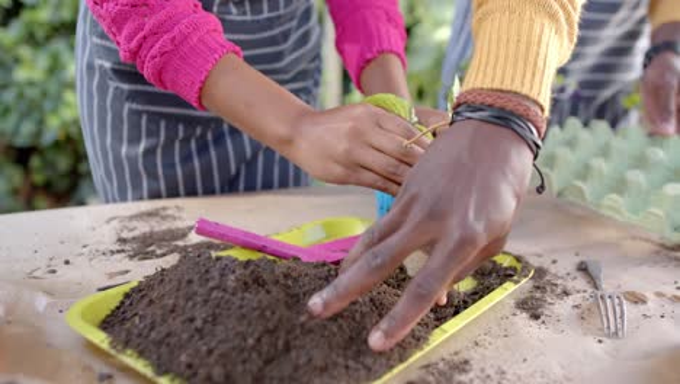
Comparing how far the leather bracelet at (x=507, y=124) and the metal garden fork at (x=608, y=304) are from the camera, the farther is the metal garden fork.
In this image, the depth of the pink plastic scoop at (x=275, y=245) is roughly 90.8 cm.
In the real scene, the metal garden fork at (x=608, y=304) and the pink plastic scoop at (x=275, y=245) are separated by 29.3 cm, point to point.
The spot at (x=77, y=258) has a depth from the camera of 96.2 cm.
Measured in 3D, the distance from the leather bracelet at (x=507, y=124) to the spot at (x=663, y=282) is 28.7 cm.
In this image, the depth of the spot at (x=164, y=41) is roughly 88.4 cm.
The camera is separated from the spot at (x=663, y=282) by 93.9 cm.
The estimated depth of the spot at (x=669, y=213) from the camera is 100.9 cm.
